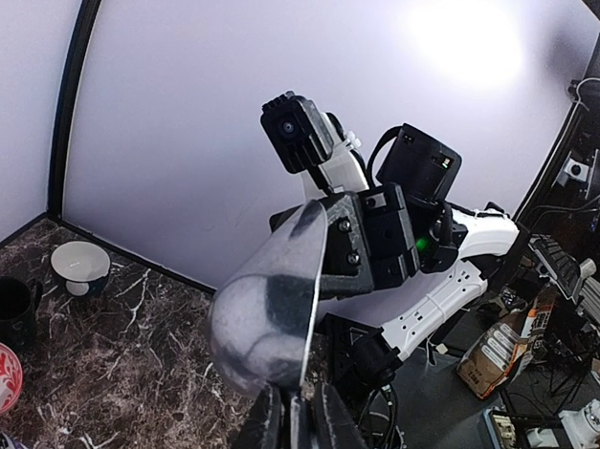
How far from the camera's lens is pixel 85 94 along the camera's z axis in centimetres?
56.2

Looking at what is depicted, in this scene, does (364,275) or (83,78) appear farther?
(83,78)

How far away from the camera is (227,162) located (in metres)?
0.617

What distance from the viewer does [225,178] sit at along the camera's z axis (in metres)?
0.631

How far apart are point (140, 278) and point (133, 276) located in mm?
14

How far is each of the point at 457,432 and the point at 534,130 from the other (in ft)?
2.144

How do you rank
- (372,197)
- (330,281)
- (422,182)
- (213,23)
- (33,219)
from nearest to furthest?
(330,281), (372,197), (422,182), (213,23), (33,219)

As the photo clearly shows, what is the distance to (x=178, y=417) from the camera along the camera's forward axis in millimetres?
395

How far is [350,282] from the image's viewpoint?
190mm

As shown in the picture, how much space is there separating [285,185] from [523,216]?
20.62 inches

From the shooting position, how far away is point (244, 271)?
117mm

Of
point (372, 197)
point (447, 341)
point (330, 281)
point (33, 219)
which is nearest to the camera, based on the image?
point (330, 281)

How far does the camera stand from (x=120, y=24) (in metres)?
0.501

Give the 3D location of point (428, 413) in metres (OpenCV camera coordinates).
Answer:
(0.272, 0.395, 0.576)

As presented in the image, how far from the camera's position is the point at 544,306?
0.658m

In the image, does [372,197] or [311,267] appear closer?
[311,267]

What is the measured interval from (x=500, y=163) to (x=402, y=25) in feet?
1.099

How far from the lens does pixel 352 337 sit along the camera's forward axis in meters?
0.712

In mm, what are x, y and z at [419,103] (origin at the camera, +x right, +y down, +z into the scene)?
(220, -221, 548)

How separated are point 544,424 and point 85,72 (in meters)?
1.440

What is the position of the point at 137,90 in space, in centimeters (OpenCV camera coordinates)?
(-32.2, -26.8, 56.0)

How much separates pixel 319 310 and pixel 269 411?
707 millimetres

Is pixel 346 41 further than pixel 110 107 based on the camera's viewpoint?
No
